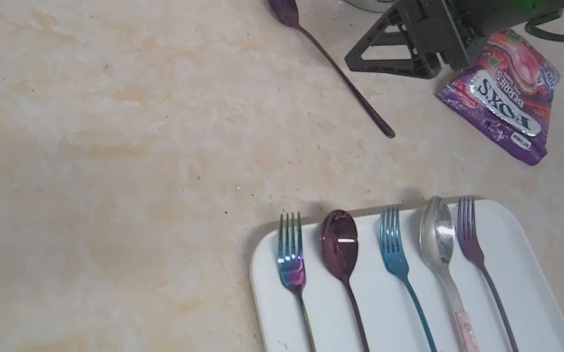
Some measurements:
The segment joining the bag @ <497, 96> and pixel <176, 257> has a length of 16.2 in.
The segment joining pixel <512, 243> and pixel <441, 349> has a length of 5.9 in.
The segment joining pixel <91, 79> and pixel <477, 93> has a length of 16.5 in.
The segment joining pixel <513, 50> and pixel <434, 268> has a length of 11.4 in.
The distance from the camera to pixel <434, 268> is 16.0 in.
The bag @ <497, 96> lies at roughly 20.5 in from the camera.
